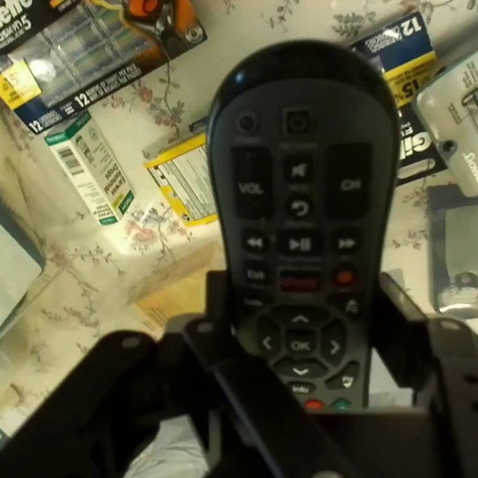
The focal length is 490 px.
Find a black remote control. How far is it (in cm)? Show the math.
Pixel: (303, 225)
Edges: (220, 226), (386, 226)
Size in the image = 386 - 220 = 166 px
True size ≈ 4.7 cm
Distance = focal length * true size / size in the image = 490 * 4.7 / 166 = 13.9 cm
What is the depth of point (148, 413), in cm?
11.6
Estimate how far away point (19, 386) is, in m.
0.751
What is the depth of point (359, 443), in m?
0.088
